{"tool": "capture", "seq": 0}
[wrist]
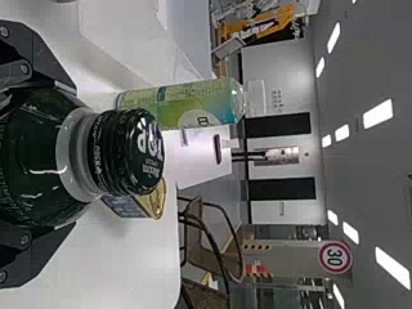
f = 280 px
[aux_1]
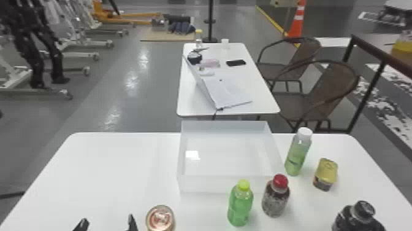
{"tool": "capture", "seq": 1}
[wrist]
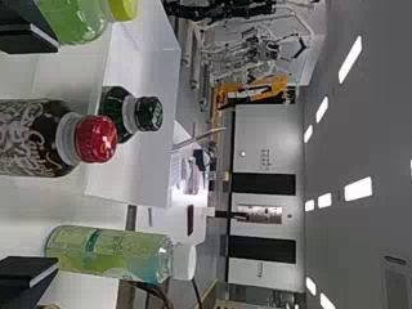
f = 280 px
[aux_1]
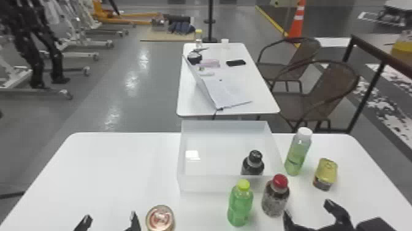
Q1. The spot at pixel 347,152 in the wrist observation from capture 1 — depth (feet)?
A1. 18.2 ft

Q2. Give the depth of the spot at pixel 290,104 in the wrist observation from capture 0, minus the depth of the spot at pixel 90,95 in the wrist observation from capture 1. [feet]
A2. 33.6 ft

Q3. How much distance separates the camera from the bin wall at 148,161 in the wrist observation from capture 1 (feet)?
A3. 1.8 ft

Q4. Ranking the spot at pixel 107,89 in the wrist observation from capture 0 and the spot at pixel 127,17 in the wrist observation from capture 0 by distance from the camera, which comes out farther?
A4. the spot at pixel 107,89 in the wrist observation from capture 0

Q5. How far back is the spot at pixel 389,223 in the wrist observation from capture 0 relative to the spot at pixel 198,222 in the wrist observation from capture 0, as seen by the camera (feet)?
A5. 9.4 ft

